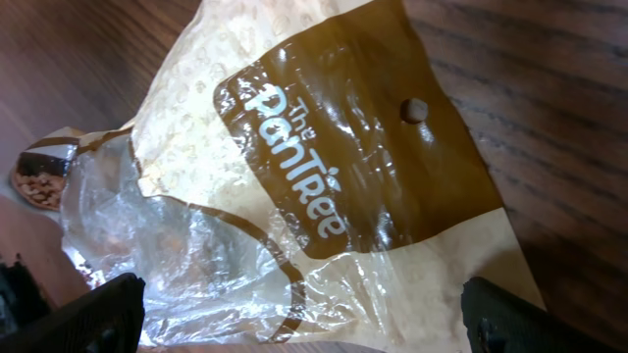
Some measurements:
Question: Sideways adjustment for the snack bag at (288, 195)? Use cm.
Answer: That's 0.7 cm to the left.

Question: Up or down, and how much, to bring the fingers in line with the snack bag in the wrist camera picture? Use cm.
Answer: Around 2.4 cm up, I think.

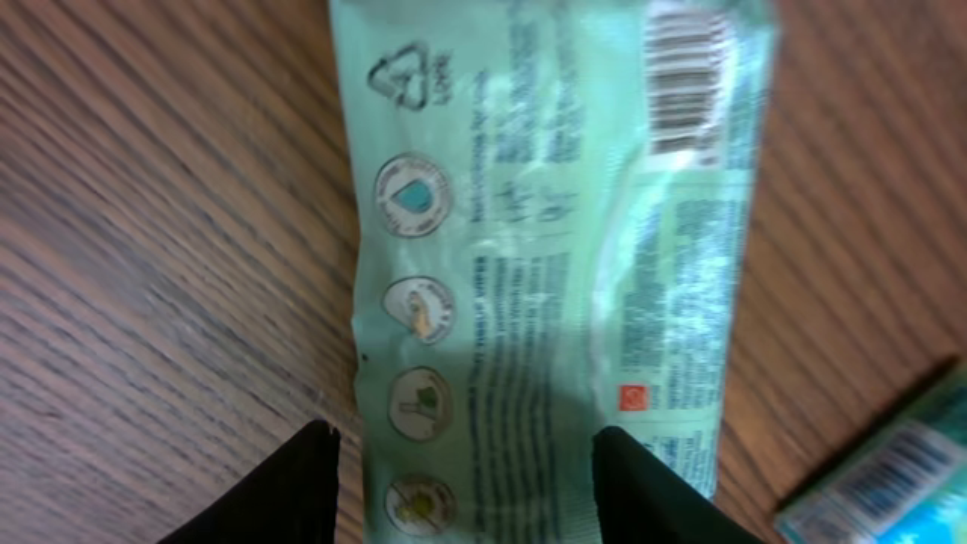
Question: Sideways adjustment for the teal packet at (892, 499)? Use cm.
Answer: That's 10.9 cm to the right.

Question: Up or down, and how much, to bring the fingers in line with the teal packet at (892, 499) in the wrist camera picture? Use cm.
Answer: Around 3.7 cm down, I think.

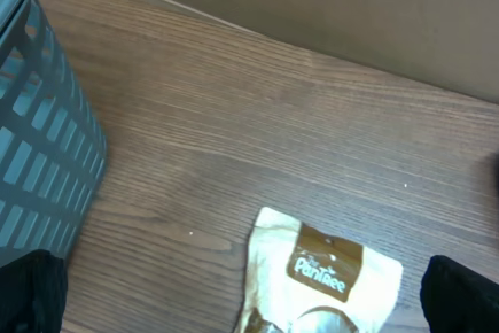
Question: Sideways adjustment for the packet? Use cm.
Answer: That's 7.9 cm to the right.

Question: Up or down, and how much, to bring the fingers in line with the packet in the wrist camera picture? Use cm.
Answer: Around 21.1 cm down, I think.

